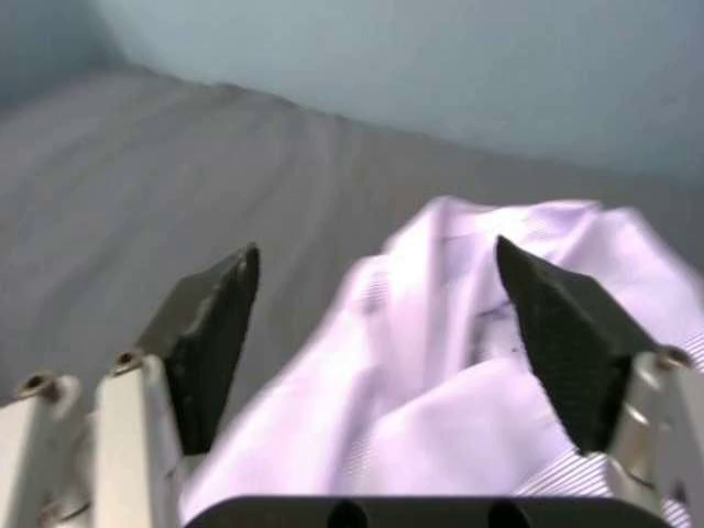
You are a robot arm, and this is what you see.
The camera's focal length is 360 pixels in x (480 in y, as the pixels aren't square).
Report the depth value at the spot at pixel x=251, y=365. 36.2 centimeters
